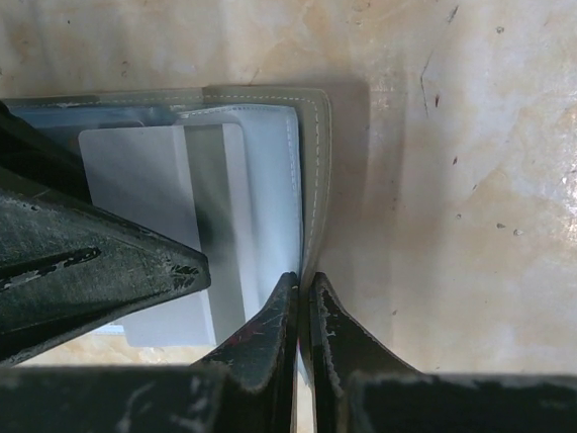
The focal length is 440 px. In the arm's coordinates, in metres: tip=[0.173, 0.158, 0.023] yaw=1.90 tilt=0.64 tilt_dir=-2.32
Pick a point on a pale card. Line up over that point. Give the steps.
Pale card: pixel (155, 191)
Spot straight below the gripper: (318, 267)
Error right in the picture: about -0.058 m
Error up in the picture: about 0.026 m
Picture right, in the arm's axes = (cos(yaw), sin(yaw)) = (cos(1.90), sin(1.90)) = (-0.323, 0.946)
Picture up, in the arm's axes = (-sin(yaw), cos(yaw)) = (-0.946, -0.323)
Move = error right * picture right + error up * picture up = -0.058 * (-0.323, 0.946) + 0.026 * (-0.946, -0.323) = (-0.006, -0.063) m
New position = tip + move = (0.173, 0.158) + (-0.006, -0.063) = (0.167, 0.095) m
Length of the move = sqrt((-0.006)^2 + (-0.063)^2) = 0.063 m
Lined up before moving (within 0.02 m)? 0.063 >= 0.02, so no
